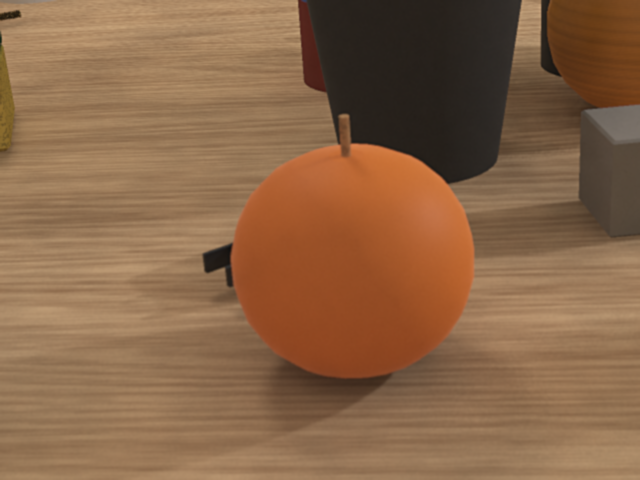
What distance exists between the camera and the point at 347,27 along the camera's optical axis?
38.5 centimetres

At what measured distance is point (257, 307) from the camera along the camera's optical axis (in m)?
0.275

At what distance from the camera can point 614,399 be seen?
0.277 meters

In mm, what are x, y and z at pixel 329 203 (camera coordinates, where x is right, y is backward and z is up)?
(2, -266, 8)

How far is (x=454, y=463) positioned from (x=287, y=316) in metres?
0.051

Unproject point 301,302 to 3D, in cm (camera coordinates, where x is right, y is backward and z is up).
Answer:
(-0.4, -26.5, -1.5)

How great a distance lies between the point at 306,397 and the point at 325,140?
0.191 metres

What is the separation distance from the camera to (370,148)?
286 millimetres

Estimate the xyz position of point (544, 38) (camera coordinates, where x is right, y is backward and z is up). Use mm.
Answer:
(103, -523, 92)

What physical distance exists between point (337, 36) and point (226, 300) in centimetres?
10.8

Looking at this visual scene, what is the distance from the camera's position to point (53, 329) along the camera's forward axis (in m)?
0.329

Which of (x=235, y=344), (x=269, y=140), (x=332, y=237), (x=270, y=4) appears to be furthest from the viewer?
(x=270, y=4)

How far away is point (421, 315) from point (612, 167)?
111 millimetres

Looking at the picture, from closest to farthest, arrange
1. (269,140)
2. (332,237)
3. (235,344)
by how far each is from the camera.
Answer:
(332,237) → (235,344) → (269,140)

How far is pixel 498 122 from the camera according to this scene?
16.25 inches

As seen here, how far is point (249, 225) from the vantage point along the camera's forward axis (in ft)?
0.909

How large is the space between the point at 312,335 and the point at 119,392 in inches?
2.33

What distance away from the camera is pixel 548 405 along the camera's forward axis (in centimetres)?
27.6

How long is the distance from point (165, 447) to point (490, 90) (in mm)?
189

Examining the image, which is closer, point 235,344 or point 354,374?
point 354,374

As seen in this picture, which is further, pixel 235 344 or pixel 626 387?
pixel 235 344

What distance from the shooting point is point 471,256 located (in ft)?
0.925

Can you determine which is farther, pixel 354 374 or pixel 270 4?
pixel 270 4
